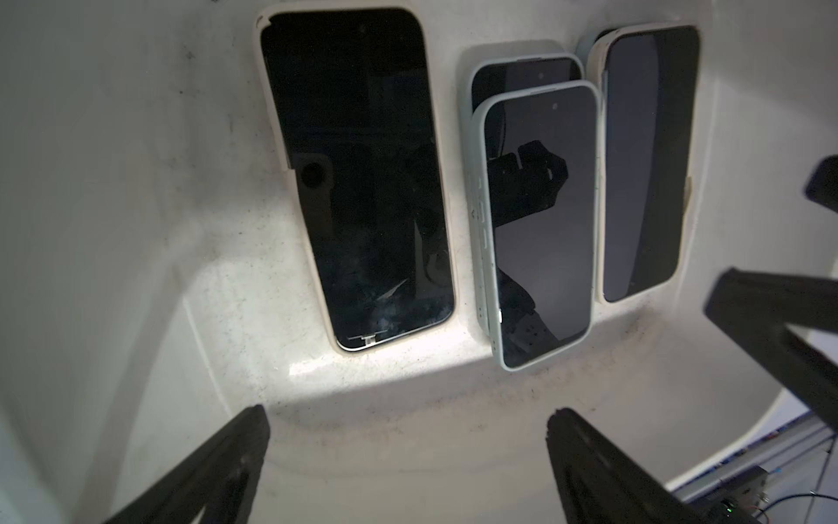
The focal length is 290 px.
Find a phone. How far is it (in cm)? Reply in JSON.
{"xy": [345, 60], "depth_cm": 12.8}
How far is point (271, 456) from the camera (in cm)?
16.0
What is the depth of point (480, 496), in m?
0.160
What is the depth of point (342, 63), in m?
0.128
